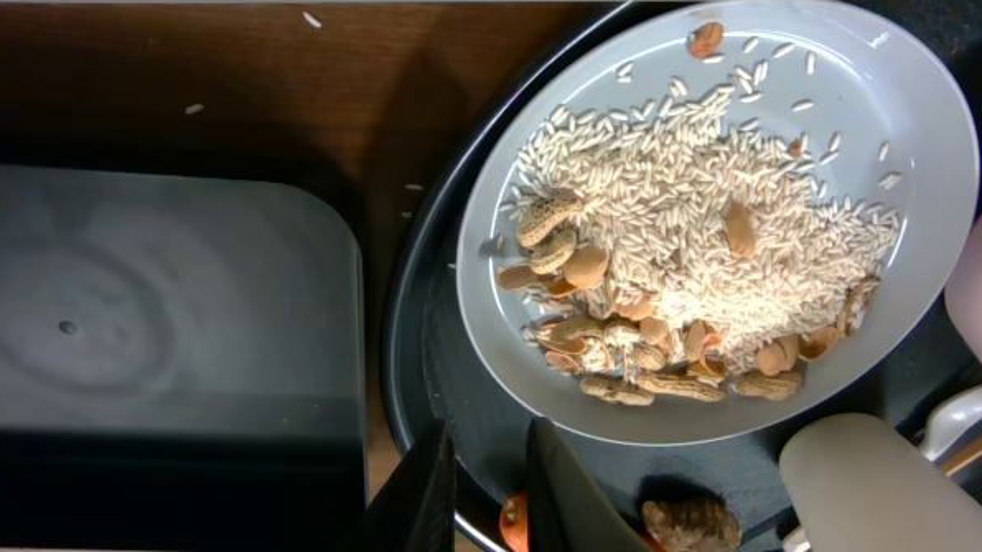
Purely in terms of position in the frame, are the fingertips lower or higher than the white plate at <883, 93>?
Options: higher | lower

lower

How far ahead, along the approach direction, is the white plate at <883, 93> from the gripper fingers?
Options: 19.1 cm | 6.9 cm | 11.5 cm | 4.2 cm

11.5 cm

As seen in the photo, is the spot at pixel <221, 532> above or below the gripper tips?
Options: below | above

below

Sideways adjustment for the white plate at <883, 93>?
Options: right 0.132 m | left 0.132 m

right 0.132 m

